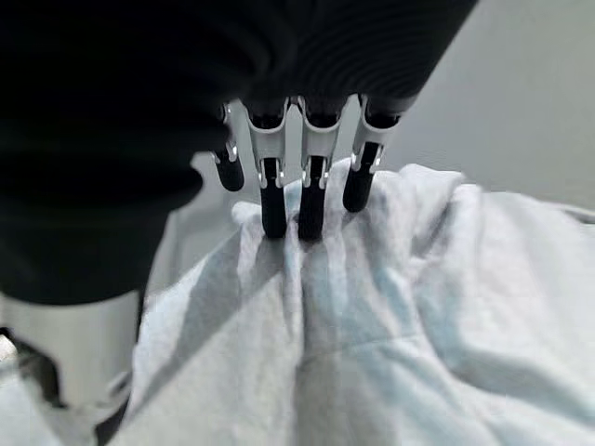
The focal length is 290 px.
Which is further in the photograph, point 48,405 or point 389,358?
point 389,358

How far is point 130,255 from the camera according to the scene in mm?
60

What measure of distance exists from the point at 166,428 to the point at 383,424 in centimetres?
7.6

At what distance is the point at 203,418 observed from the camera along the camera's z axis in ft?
0.350

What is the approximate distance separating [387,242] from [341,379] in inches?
2.41

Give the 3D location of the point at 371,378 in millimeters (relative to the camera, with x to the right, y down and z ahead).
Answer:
(32, 51, 107)

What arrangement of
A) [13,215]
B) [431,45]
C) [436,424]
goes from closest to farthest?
[13,215]
[431,45]
[436,424]

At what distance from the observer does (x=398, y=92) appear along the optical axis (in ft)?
0.273

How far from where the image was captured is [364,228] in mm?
143

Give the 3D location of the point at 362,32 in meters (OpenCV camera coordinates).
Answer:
(0.016, -0.043, 0.061)

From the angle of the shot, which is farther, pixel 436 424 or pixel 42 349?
pixel 436 424

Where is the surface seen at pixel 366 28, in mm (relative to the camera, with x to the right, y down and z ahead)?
(17, -43, 60)

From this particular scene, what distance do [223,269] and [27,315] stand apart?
8.3 cm

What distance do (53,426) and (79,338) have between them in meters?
0.029

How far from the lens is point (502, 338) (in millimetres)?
114

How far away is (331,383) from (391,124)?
4.01 inches

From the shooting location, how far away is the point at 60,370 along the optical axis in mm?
63

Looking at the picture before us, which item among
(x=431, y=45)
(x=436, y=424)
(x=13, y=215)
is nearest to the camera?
(x=13, y=215)

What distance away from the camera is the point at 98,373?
6.6 cm

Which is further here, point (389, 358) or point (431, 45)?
point (389, 358)

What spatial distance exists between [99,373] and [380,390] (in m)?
0.090

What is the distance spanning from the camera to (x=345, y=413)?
0.347ft

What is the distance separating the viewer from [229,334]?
124 millimetres
